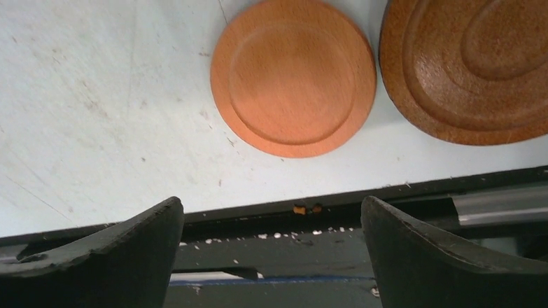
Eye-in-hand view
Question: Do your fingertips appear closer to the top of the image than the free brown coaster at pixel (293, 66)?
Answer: No.

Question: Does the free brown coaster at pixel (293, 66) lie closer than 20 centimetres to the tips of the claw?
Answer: Yes.

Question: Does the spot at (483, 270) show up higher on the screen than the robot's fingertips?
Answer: No.

